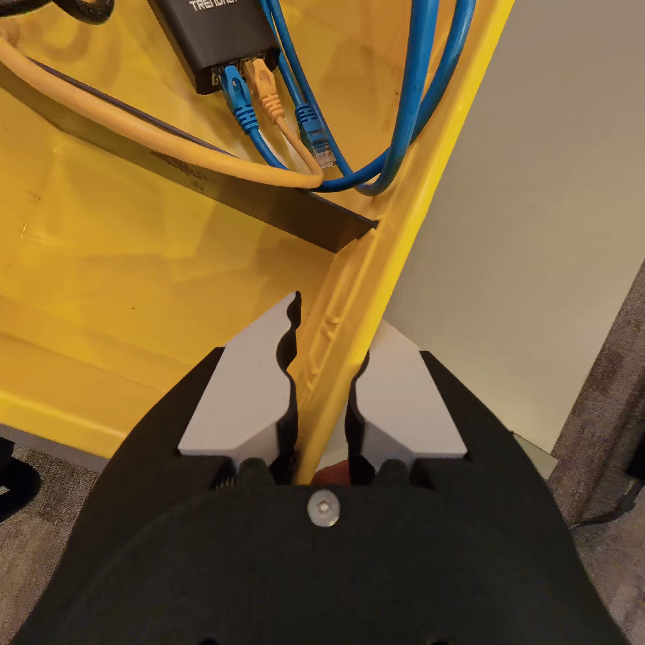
Which has more distance from the camera: pixel x=636, y=264 or pixel x=32, y=414?

pixel x=636, y=264

Which has more distance from the camera: pixel x=324, y=223 or pixel x=531, y=140?

pixel x=531, y=140

Could you estimate how far pixel x=151, y=24 is from the camera (inches)? Number only.

6.2

Checking: how far is pixel x=262, y=249 from my camera right now (inches)? Number only.

6.9

How far is pixel x=151, y=24 to pixel x=531, y=140 (inches)? Number only.

10.1

Range to pixel x=439, y=237 (inches)? Number only.

7.6

